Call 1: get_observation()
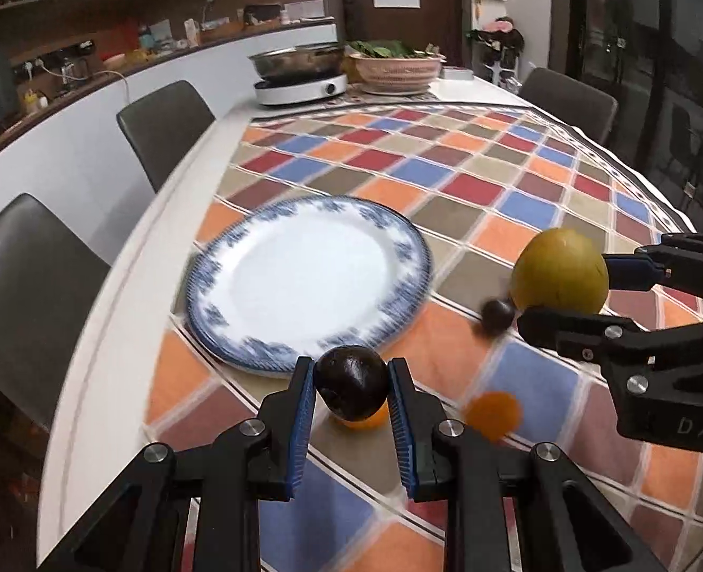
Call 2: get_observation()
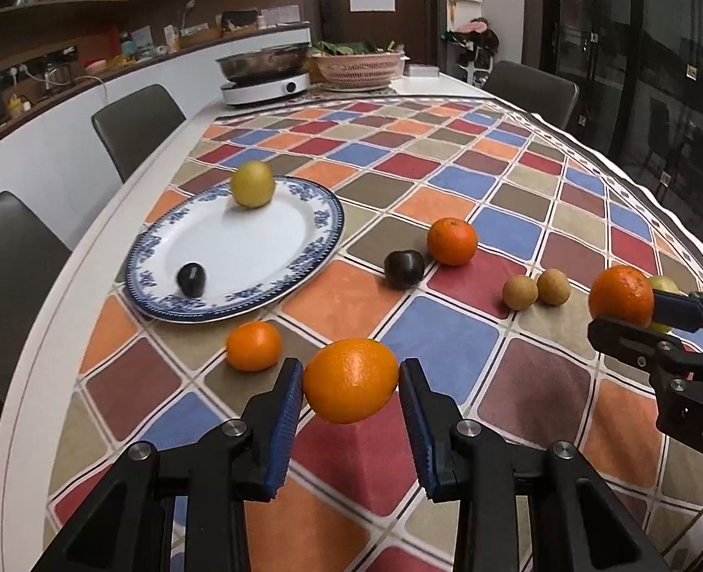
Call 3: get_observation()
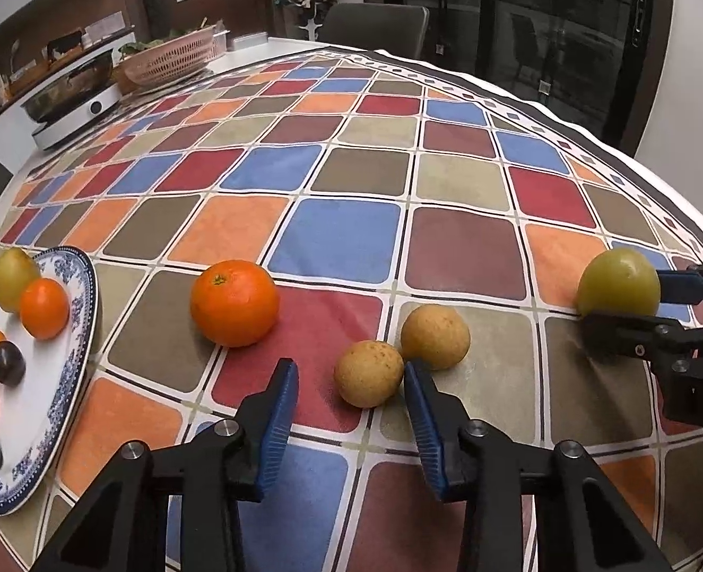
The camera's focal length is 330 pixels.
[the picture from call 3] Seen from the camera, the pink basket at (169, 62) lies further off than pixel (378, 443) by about thirty-six centimetres.
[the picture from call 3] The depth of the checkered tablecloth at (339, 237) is nineteen centimetres.
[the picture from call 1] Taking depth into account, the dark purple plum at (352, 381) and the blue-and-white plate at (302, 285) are eighteen centimetres apart.
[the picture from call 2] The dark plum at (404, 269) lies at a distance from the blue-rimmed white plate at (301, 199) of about fifteen centimetres.
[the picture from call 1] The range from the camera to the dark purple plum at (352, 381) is eleven centimetres.
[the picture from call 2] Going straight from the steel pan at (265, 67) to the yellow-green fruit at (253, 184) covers fifty-eight centimetres.
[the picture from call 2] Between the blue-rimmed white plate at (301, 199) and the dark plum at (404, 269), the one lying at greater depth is the blue-rimmed white plate.
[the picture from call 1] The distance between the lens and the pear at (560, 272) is twelve centimetres.
